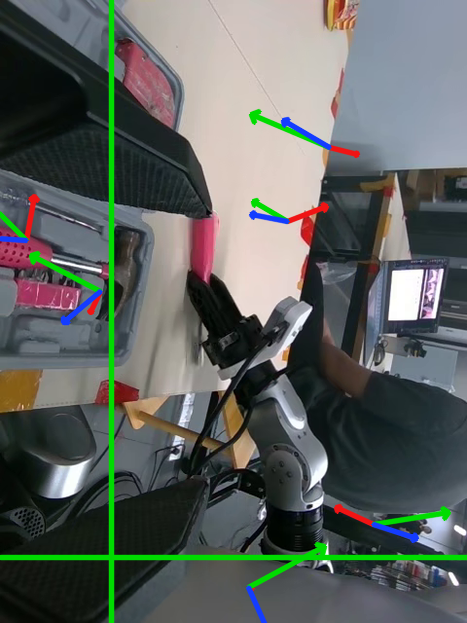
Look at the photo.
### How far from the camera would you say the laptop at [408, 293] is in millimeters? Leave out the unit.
1479

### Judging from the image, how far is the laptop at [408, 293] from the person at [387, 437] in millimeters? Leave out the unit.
743

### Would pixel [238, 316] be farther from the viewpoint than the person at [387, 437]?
no

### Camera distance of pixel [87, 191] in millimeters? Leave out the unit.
81

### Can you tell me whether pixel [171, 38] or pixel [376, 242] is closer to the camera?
pixel [171, 38]

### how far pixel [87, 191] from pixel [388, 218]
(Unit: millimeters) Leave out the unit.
1526

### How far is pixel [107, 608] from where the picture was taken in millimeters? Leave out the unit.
60

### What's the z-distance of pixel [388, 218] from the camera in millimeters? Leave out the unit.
1437

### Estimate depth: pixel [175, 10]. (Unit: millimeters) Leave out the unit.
332

